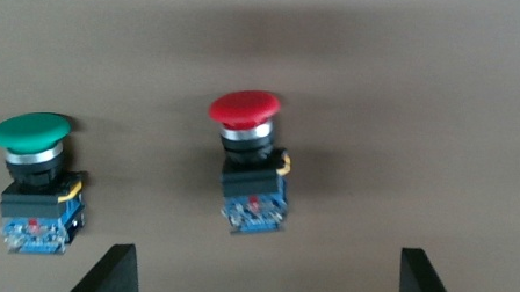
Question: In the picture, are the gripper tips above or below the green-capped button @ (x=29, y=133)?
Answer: Below.

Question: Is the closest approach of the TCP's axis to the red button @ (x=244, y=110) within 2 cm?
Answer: No.

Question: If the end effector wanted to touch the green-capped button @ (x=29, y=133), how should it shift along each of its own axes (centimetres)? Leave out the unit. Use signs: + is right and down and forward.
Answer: (-13.5, -3.0, 8.1)

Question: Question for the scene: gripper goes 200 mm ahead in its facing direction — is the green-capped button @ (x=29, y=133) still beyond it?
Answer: No.

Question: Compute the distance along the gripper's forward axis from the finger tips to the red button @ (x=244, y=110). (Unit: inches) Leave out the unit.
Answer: 3.2

